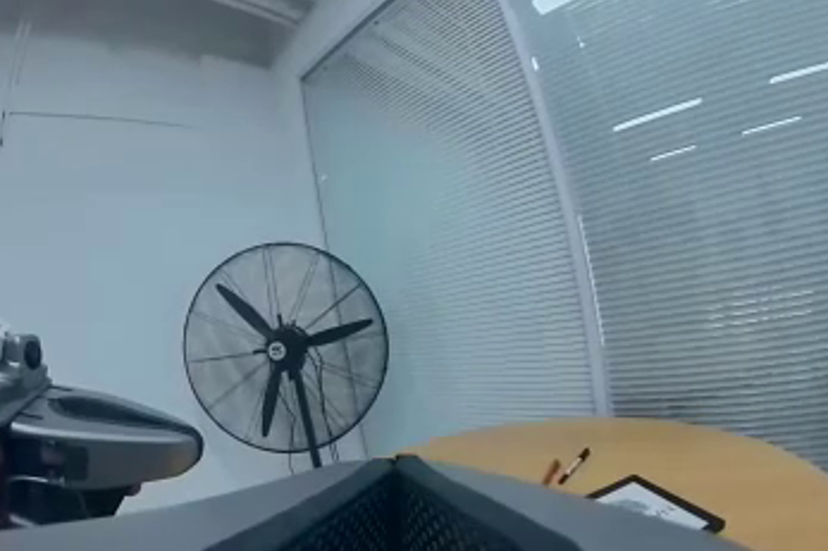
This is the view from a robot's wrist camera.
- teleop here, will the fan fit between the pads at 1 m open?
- yep
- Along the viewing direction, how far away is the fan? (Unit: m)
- About 1.25 m from the camera.
